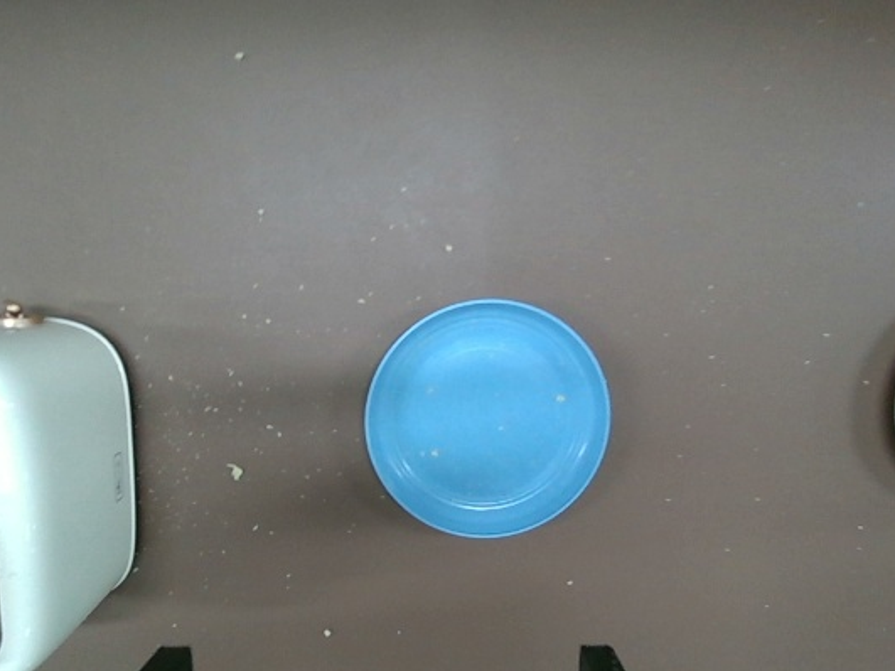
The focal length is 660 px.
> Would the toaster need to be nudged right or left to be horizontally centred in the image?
Right.
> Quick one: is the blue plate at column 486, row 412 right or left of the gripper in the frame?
Right.
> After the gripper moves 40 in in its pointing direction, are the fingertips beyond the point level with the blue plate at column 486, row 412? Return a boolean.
True
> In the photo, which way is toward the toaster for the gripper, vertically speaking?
Up.
